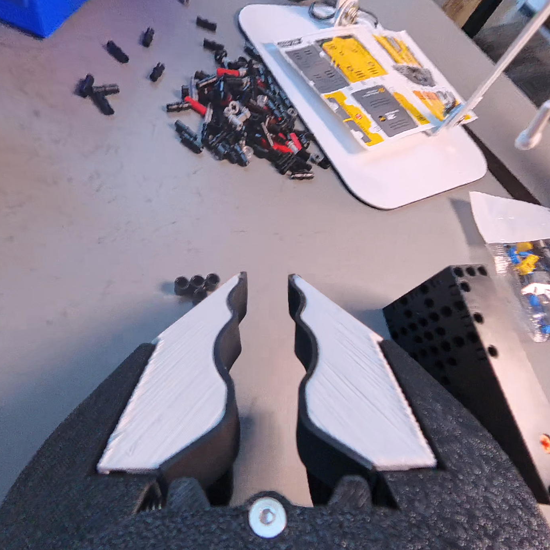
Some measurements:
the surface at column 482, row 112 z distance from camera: 37.1 cm
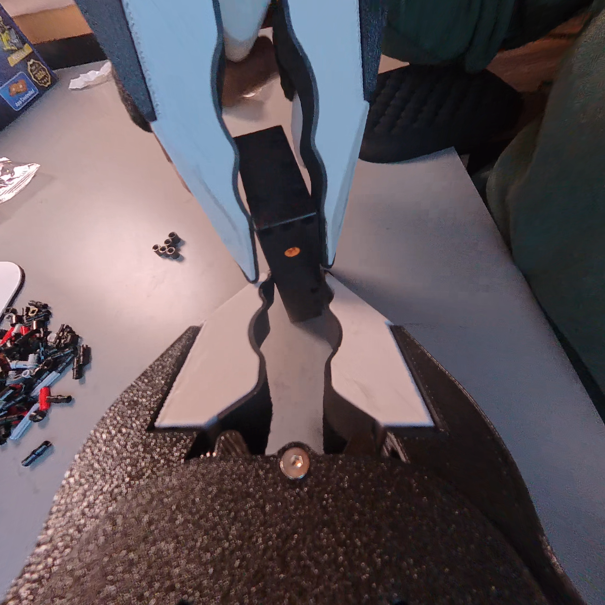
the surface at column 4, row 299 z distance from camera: 22.4 cm
